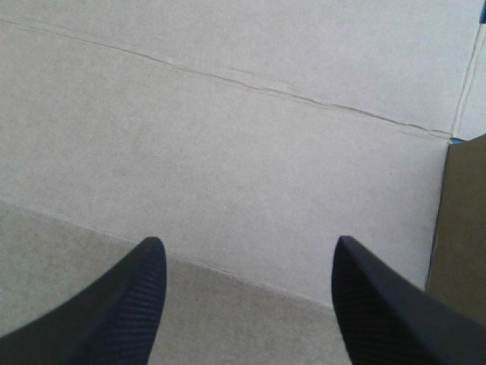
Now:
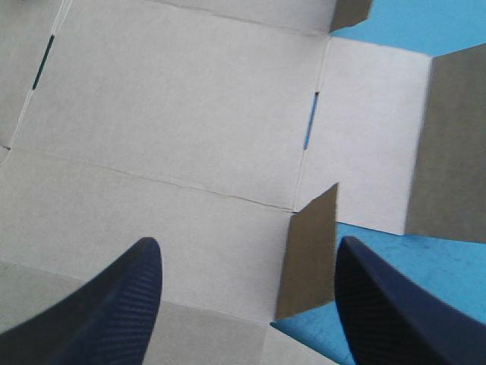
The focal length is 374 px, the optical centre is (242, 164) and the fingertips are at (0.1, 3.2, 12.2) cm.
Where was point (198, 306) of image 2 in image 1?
[283, 290]
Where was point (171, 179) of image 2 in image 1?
[234, 74]
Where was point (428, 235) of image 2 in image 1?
out of view
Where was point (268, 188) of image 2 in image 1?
[406, 94]
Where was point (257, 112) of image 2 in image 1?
out of view
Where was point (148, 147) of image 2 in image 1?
[196, 18]
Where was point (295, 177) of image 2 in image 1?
[459, 74]
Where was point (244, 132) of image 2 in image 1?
out of view
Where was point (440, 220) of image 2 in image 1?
out of view
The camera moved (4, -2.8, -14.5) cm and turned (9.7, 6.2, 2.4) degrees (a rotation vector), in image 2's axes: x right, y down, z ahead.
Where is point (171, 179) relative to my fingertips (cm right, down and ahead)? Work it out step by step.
In image 1: (234, 74)
Lens distortion: small
Corrected for the turn = (234, 74) rotated by (-9.7, -6.2, -2.4) degrees = (192, 140)
Parallax in y = 140 − 179 = -39 px
Pixels from centre = 140 − 164 = -24 px
Depth = (focal length × move down − pixels from centre × move ahead) ÷ parallax = (374 × (-2.8) − (-24) × (-14.5)) ÷ (-39) = (-1047.2 − 348) ÷ (-39) = -1395.2 ÷ (-39) = 35.8 cm
Right of the camera = (x − centre x) × depth ÷ focal length = (171 − 242) × 35.8 ÷ 374 = -6.8 cm
Down from the camera = (y − centre y) × depth ÷ focal length = (179 − 164) × 35.8 ÷ 374 = 1.4 cm
Offset = (right, down, depth) − fingertips = (-6.8, 1.4, 35.8) − (0.1, 3.2, 12.2) = (-6.9, -1.8, 23.6) cm
Between the fingers? no
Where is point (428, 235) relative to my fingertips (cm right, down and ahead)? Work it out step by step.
In image 1: out of view, so can't triangulate
Depth by eye ≈ 33.3 cm
Right of the camera ≈ 16.4 cm
Down from the camera ≈ 6.2 cm
Offset = (right, down, depth) − fingertips = (16.4, 6.2, 33.3) − (0.1, 3.2, 12.2) = (16.3, 3.0, 21.1) cm
Between the fingers? no
